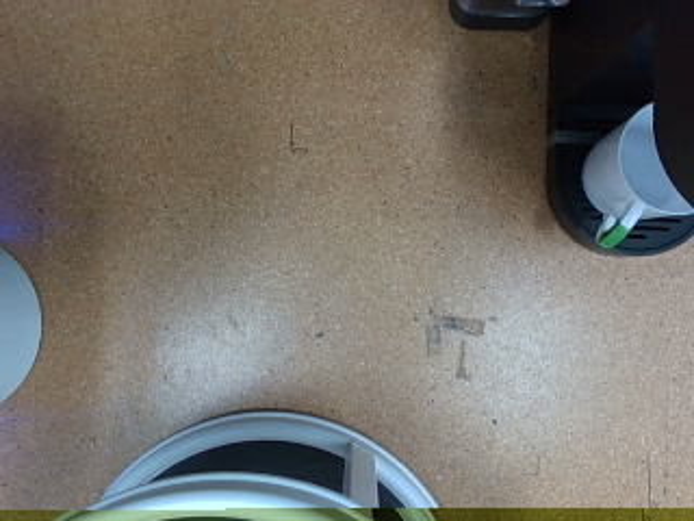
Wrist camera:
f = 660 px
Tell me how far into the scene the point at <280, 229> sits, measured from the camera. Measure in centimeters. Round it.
Roughly 52 centimeters.

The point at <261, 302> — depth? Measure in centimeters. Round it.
That's 52 centimeters.

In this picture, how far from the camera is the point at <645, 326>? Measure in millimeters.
The camera is 512 millimeters from the point at <645, 326>.

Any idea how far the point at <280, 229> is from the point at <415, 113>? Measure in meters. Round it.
Around 0.14 meters, point to point.

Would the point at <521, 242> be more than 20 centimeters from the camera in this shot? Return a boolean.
True

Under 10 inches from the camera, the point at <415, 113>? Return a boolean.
False

